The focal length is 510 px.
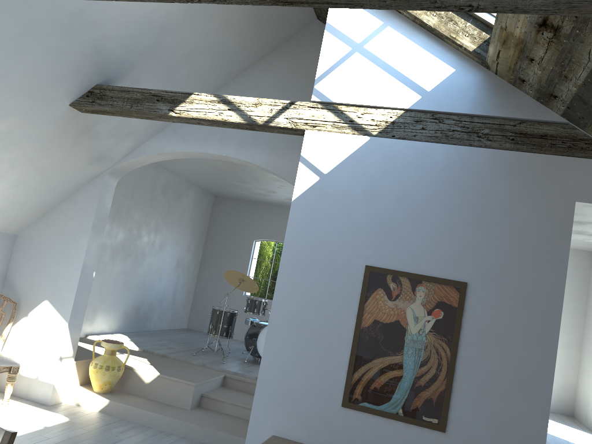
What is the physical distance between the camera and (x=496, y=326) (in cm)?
357

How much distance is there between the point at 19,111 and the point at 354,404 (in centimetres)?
381

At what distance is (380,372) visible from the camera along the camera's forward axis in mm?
3711

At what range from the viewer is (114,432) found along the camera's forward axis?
5311 millimetres

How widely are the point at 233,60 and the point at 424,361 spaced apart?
371 cm

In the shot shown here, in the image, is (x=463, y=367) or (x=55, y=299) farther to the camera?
(x=55, y=299)

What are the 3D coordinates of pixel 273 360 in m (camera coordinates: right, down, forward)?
(-0.17, 1.06, 3.93)

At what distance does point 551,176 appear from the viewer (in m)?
3.65

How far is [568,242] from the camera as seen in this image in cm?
355

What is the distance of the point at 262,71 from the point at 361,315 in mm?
3242

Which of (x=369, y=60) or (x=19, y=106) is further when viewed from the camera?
(x=19, y=106)

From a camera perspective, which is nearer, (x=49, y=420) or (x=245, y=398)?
(x=49, y=420)

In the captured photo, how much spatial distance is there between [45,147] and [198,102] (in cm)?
184

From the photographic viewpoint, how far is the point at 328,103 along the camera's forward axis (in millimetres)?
4213

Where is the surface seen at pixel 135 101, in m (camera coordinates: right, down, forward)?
(-1.46, -1.10, 4.66)

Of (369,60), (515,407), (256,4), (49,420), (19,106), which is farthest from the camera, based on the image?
(49,420)

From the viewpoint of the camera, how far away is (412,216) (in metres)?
3.84

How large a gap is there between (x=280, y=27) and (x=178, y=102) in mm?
1660

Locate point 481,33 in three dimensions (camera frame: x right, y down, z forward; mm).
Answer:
(1386, -1412, 3836)

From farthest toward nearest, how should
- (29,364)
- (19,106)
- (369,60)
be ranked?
(29,364) → (19,106) → (369,60)

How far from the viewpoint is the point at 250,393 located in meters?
6.84

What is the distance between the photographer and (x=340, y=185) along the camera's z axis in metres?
4.03

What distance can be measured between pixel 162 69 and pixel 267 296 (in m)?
6.53
